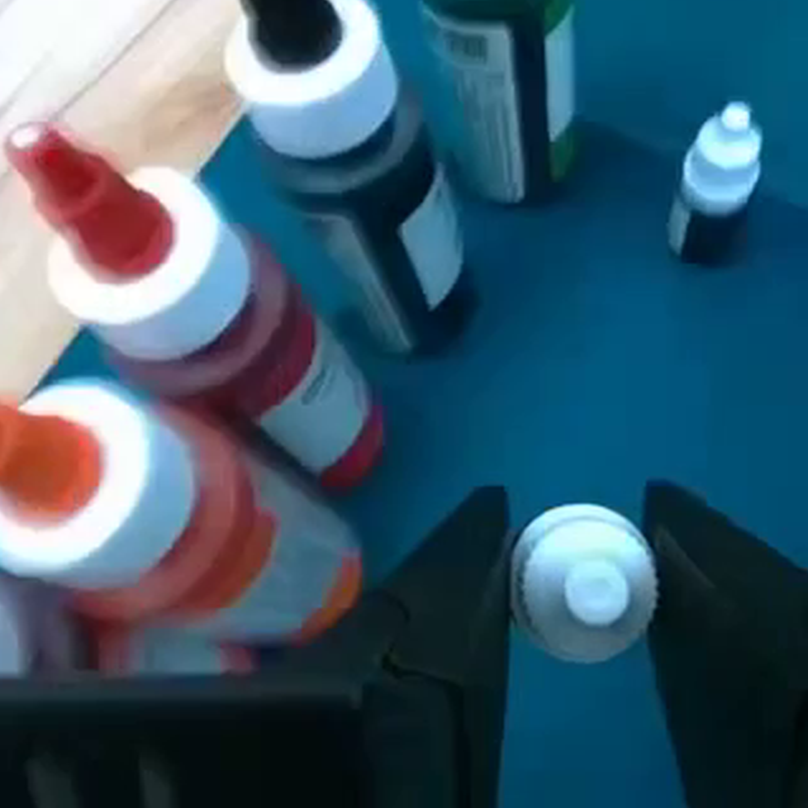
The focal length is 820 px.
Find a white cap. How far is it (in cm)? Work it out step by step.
Position in the image: (581, 563)
Edges: (583, 505), (583, 662)
Apparent size = 662 - 505 = 157 px
Physical size: about 1.8 cm
Distance = focal length * physical size / apparent size = 820 * 1.8 / 157 = 9.4 cm
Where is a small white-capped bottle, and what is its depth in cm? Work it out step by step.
Position in the image: (720, 160)
Edges: (681, 171), (751, 193)
Apparent size = sqrt((751 - 681)^2 + (193 - 171)^2) = 73 px
Physical size: about 1.7 cm
Distance = focal length * physical size / apparent size = 820 * 1.7 / 73 = 19.1 cm
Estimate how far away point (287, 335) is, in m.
0.148
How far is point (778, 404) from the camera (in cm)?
20.7
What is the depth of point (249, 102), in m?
0.136
